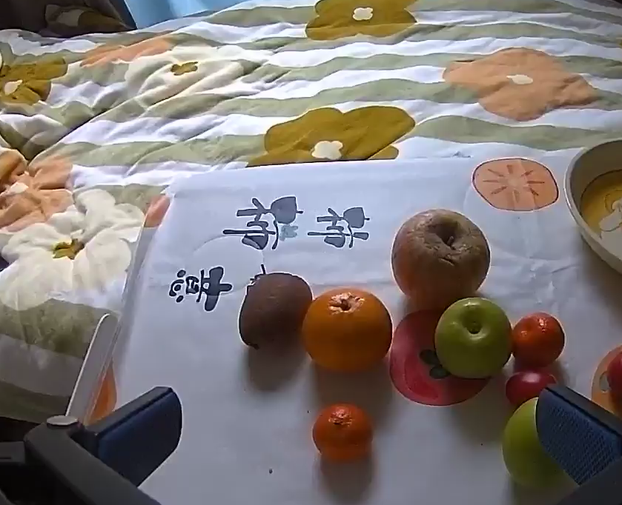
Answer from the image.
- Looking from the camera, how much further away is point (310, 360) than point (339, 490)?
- roughly 7.3 centimeters
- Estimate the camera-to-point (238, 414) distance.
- roughly 36.9 centimeters
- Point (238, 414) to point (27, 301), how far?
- roughly 51.9 centimeters
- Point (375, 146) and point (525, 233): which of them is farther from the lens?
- point (375, 146)
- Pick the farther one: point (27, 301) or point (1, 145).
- point (1, 145)
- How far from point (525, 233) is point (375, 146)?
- roughly 45.8 centimeters
